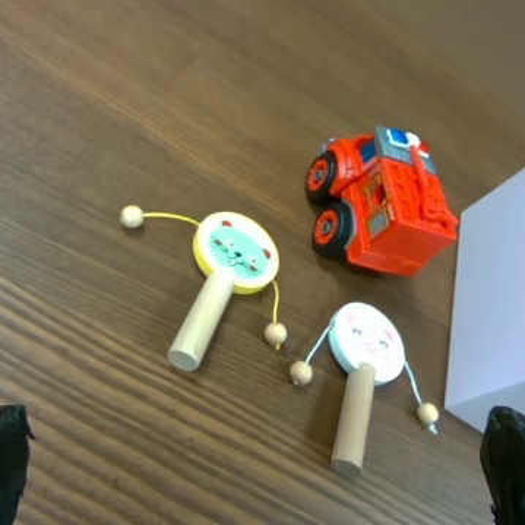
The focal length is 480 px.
Prompt: In image coordinates where x increases rightward, what sign, negative or positive, does the horizontal displacement from the red toy car to the handle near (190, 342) have?
Response: negative

Prompt: Trading the positions of the handle and the red toy car, which of them, the handle or the red toy car, moves to the right?
Response: the handle

Prompt: In pixel coordinates with the origin at the top-left and y increasing downward, which has the smaller y value: the red toy car or the rattle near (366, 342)?
Response: the red toy car

Prompt: Is the rattle most distant from the left or right edge of the photo?
Response: left

